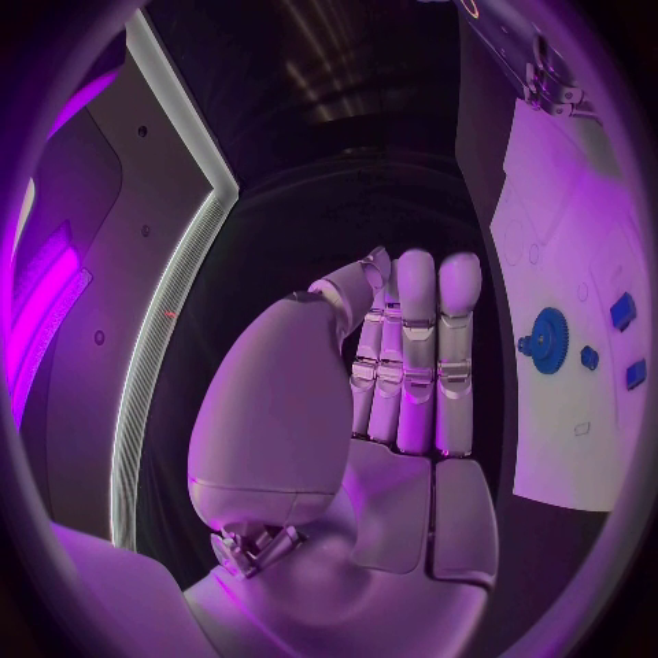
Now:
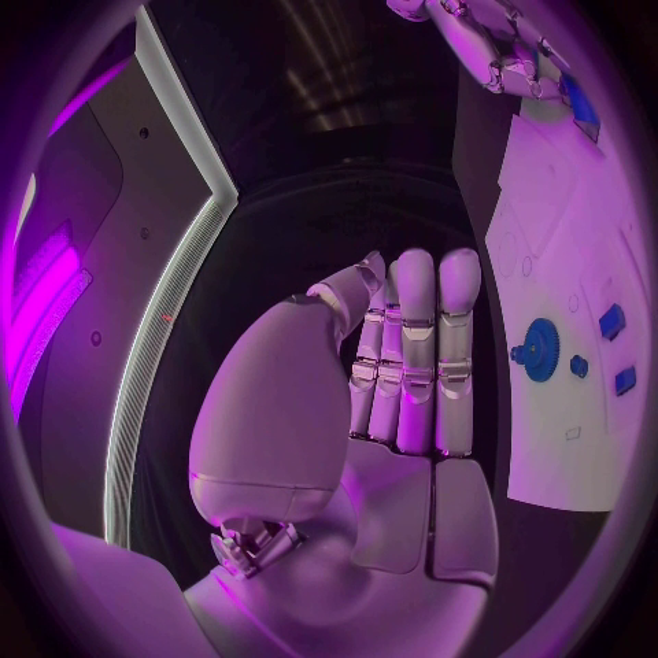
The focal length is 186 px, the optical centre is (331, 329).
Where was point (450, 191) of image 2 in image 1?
[454, 180]
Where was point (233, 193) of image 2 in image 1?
[234, 188]
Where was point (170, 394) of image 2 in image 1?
[175, 390]
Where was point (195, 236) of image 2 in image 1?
[196, 232]
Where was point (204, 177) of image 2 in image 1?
[204, 172]
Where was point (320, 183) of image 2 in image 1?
[321, 174]
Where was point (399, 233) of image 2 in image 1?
[403, 223]
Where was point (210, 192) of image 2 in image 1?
[211, 187]
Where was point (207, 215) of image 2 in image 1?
[208, 210]
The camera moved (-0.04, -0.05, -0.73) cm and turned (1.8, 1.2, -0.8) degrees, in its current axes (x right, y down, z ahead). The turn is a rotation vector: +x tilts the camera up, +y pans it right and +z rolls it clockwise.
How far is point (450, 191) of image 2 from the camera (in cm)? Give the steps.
Same point in image 1: (454, 180)
Lens distortion: too large to triangulate
Estimated depth: about 60.8 cm
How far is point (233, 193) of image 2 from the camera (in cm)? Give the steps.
Same point in image 1: (234, 188)
Lens distortion: too large to triangulate
Estimated depth: about 144.2 cm
